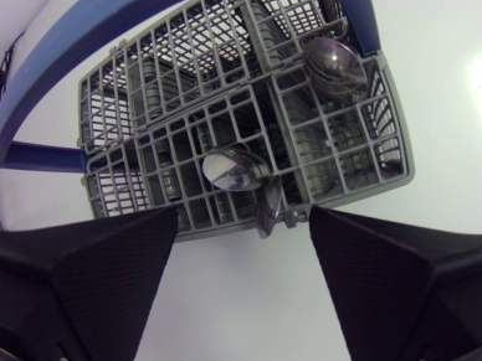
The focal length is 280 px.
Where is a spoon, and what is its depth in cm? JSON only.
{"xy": [237, 171], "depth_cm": 12.5}
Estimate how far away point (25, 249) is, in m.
0.04
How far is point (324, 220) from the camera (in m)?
0.10
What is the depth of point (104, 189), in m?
0.20
